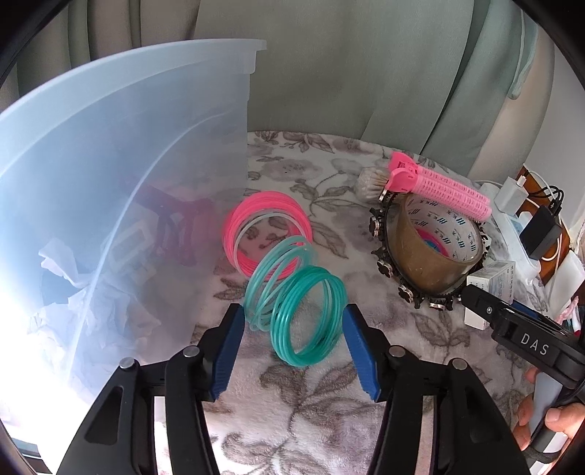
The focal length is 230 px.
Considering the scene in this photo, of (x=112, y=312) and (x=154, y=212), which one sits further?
(x=154, y=212)

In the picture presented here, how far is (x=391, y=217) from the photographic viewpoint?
17.6 cm

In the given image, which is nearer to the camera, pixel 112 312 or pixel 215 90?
pixel 112 312

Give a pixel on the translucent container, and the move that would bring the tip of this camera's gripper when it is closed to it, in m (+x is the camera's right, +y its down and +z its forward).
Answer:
[120, 204], offset (-0.057, -0.050, -0.072)

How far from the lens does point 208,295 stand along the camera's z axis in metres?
0.166

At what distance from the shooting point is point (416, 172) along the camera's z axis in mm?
160

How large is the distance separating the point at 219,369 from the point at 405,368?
0.219 feet

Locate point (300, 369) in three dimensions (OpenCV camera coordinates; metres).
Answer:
(0.006, 0.078, 0.134)

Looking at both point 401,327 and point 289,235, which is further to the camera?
point 289,235

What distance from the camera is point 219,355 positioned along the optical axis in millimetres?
74

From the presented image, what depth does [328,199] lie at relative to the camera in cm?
23.9

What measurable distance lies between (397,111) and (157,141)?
0.317 m

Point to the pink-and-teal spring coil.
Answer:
(281, 263)

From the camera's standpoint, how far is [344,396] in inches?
4.80

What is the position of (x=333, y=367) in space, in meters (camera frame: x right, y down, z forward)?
(0.028, 0.078, 0.135)

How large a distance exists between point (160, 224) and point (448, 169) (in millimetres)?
438

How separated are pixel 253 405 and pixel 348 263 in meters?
0.134

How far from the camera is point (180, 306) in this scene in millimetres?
122

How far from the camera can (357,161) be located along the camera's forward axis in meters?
0.297
